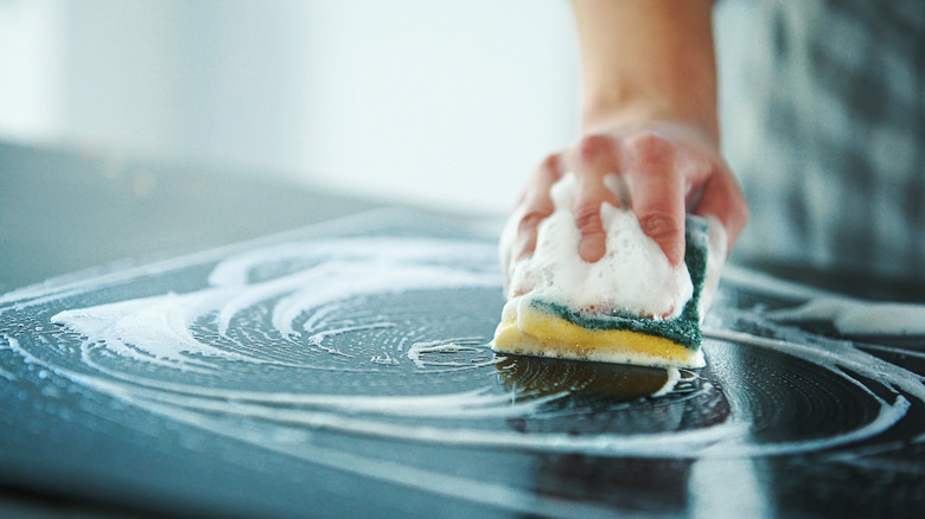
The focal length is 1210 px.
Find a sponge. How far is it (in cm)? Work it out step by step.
Location: (612, 327)
Opposite edges: (493, 346), (702, 306)
Size in the image = √((702 - 493)² + (346 - 306)²) = 213 px
Real size ≈ 7.8 cm
Depth = focal length × real size / size in the image = 1210 × 7.8 / 213 = 44.3 cm
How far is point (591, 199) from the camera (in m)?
0.48
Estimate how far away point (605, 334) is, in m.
0.44
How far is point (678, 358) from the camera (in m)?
0.44
